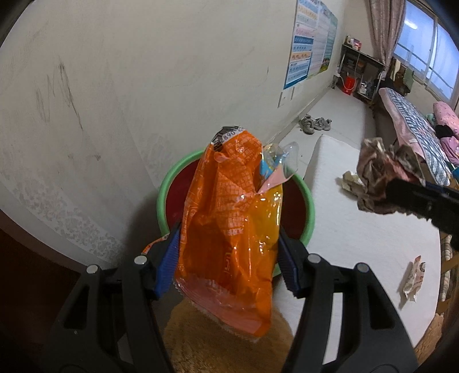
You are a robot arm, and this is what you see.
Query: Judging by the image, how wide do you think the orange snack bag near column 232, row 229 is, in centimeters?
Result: 5.6 cm
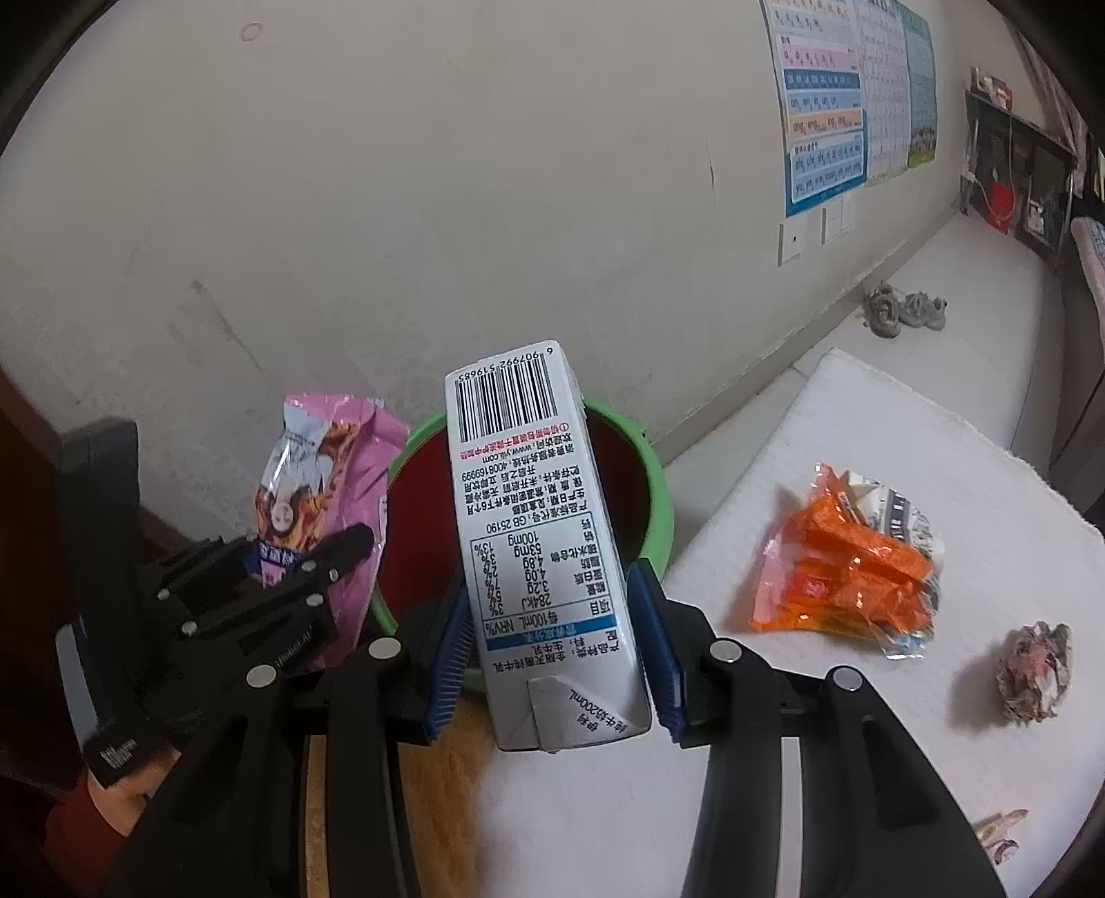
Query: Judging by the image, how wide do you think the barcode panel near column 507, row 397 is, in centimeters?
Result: 2.7 cm
